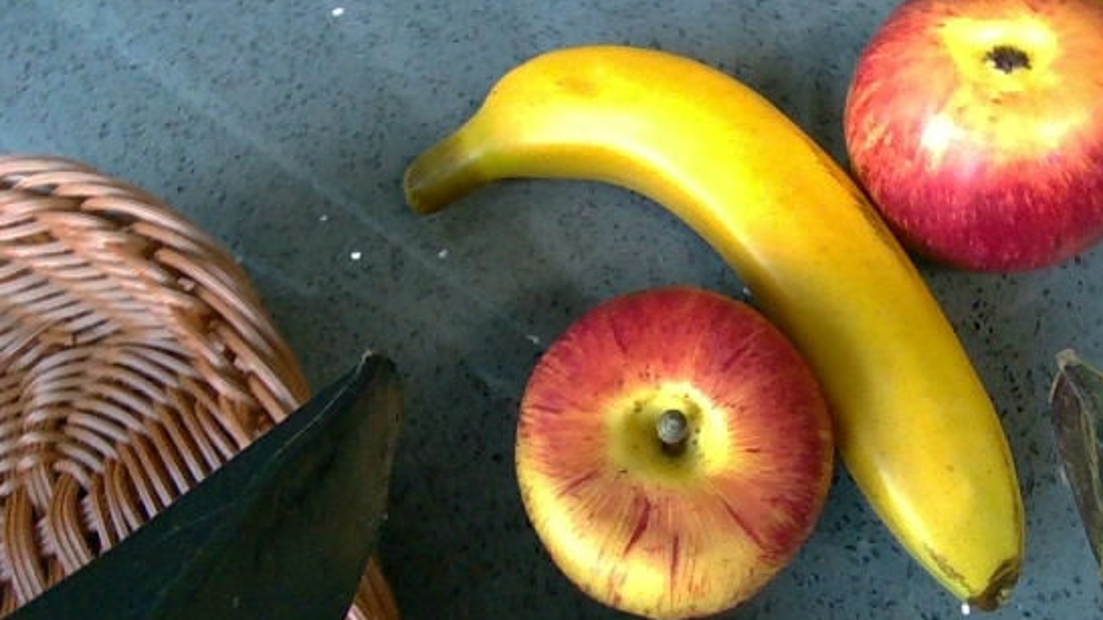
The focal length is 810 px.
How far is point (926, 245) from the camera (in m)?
0.196
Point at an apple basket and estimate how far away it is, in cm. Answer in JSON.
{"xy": [146, 364], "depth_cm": 24.1}
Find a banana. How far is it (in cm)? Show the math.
Pixel: (657, 124)
Edge pixels: (495, 87), (1012, 455)
Apparent size = sqrt((1012 - 495)**2 + (455 - 87)**2) = 635 px
Actual size ~ 16.4 cm
Depth = focal length * actual size / apparent size = 810 * 16.4 / 635 = 20.9 cm
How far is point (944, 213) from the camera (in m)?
0.182
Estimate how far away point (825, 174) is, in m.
0.201
